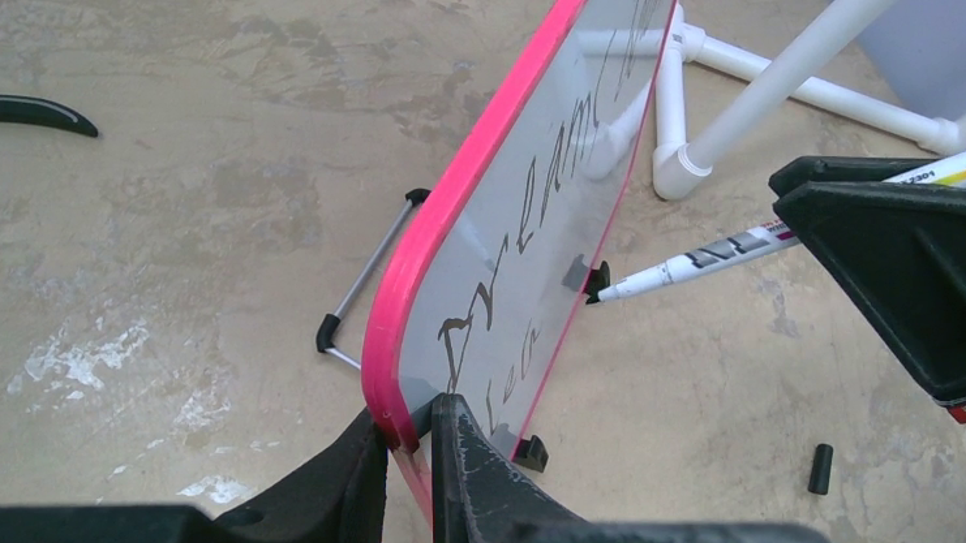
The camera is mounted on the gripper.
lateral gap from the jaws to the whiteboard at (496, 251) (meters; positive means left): -0.021
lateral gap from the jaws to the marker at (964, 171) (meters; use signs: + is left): -0.157
